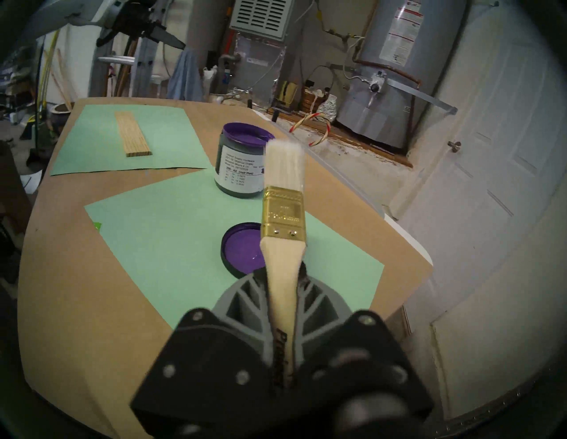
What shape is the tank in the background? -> The tank is a tall cylinder.
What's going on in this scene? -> A gripper is holding a paintbrush upright over a brown table with green sheets, an open jar and a small piece of wood on it. Behind the table are a large grey tank, a white door and assorted clutter in what looks like a utility room or garage.
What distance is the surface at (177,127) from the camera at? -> 0.40 metres, roughly.
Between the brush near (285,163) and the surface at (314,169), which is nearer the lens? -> That would be the brush near (285,163).
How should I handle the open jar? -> Keep it upright and grip it gently around its sides so nothing spills.
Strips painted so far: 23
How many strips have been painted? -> 23 strips
